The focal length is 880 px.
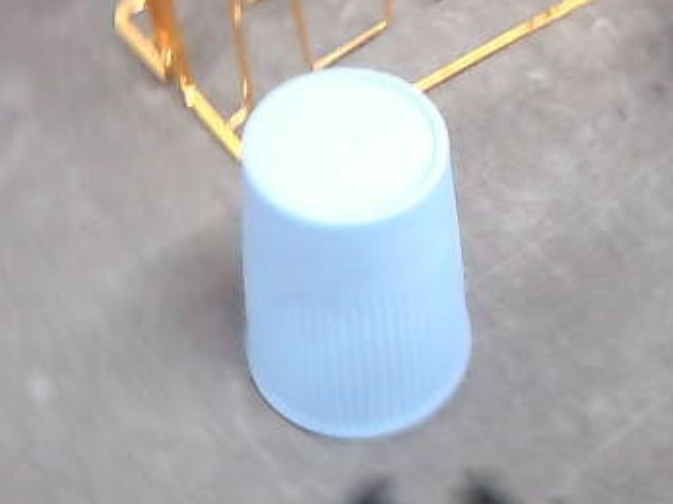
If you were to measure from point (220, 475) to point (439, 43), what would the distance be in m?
0.231

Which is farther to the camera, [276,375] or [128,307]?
[128,307]

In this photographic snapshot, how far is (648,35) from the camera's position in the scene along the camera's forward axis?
1.383ft

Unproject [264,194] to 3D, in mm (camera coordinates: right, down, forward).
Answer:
(-19, -15, 240)

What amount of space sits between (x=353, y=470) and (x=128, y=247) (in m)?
0.134

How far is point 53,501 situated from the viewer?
0.309m

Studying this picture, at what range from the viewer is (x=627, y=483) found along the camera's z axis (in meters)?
0.296

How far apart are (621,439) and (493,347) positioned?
58mm

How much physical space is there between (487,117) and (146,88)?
0.157 metres

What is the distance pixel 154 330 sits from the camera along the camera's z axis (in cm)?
34.6

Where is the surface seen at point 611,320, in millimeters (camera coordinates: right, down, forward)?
(107, 27, 334)

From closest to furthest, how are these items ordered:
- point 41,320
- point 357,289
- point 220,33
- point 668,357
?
point 357,289
point 668,357
point 41,320
point 220,33

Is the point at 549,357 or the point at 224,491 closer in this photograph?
the point at 224,491

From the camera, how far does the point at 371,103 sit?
0.251m

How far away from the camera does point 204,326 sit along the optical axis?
0.345 m

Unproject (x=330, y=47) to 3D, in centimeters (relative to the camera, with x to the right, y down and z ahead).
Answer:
(-0.2, -9.7, 42.7)

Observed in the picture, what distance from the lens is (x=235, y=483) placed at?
30.8 centimetres

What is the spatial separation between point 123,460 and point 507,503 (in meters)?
0.135

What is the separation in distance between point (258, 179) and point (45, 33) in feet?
0.817

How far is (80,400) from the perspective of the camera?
330mm

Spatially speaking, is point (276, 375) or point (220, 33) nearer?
point (276, 375)

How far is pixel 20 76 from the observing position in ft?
1.408

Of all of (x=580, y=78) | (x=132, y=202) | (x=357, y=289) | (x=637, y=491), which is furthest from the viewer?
(x=580, y=78)
